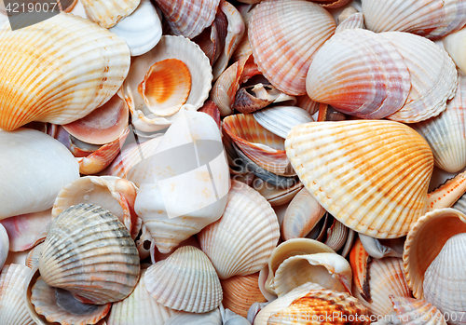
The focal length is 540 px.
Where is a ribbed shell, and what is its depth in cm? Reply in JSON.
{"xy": [363, 172], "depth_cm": 15.0}
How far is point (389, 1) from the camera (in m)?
0.16
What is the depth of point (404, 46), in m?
0.16
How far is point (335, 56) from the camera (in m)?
0.16
